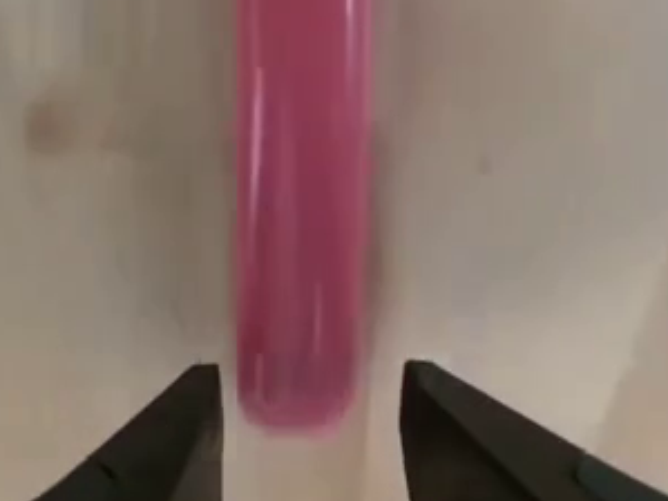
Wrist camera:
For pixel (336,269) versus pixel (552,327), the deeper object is pixel (552,327).
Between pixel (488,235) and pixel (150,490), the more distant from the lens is pixel (488,235).
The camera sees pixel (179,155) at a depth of 9.5 cm.
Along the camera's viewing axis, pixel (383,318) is 11.9 cm out.
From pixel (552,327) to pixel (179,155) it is 7.0 cm.
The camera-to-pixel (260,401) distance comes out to 11.8 cm.
